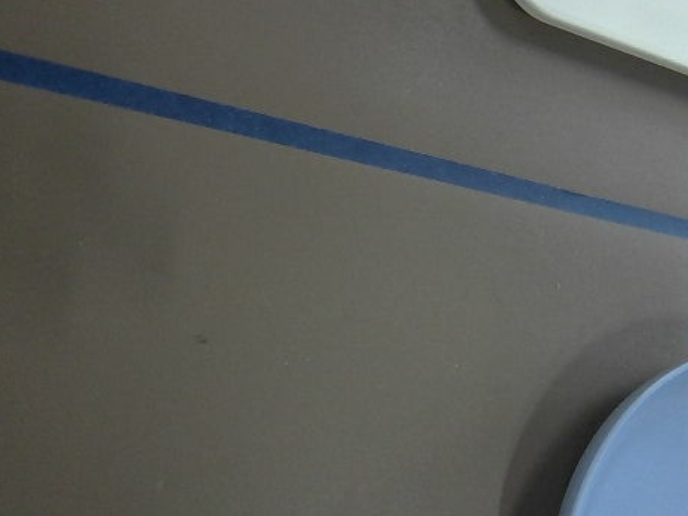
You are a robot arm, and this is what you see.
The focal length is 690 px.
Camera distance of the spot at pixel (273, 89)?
10 in
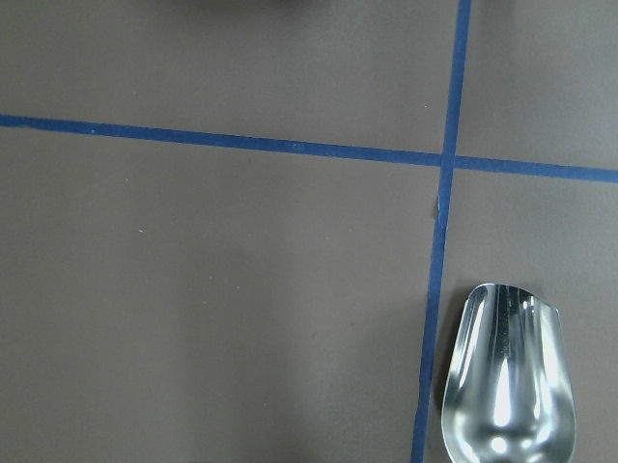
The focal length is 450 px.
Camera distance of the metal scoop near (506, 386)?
13 in
